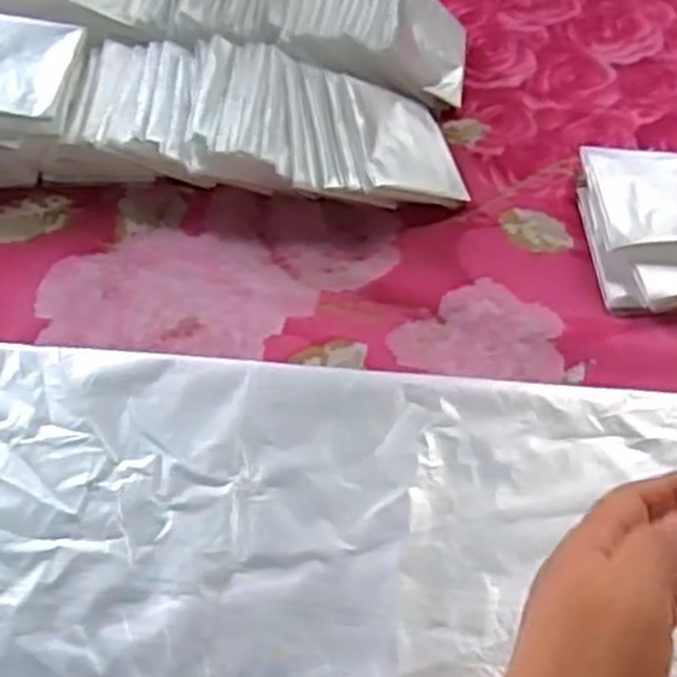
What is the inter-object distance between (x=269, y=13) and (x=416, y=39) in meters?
0.09

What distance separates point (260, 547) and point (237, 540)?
0.42 inches

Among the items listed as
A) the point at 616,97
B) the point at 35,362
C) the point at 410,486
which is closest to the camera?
the point at 410,486

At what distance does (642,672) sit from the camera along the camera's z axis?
0.25 metres

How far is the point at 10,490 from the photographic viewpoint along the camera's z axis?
1.326ft

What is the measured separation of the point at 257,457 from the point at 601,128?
29.0 cm

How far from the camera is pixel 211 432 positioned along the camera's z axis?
41.8cm

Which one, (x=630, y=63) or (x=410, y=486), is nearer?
(x=410, y=486)

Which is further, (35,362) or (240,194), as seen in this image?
(240,194)

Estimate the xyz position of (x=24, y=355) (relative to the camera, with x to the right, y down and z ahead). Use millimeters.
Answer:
(-152, 8, 446)

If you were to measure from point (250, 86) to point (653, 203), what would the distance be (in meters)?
0.23

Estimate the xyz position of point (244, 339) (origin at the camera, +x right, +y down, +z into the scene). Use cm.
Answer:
(-4.7, 0.0, 44.9)

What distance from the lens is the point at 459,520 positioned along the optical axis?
0.39 m

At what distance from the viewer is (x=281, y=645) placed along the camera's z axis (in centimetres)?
36.3

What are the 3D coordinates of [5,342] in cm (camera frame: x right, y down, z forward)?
(-16.3, 0.1, 45.0)

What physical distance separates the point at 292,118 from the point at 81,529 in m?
0.24

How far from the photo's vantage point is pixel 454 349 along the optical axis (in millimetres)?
448

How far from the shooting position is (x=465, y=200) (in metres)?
0.50

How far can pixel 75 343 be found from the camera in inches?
17.74

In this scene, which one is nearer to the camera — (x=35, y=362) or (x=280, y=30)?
(x=35, y=362)

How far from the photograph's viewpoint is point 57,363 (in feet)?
1.45

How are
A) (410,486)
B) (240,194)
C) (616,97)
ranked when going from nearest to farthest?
(410,486) < (240,194) < (616,97)

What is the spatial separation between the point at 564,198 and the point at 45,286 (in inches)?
11.23
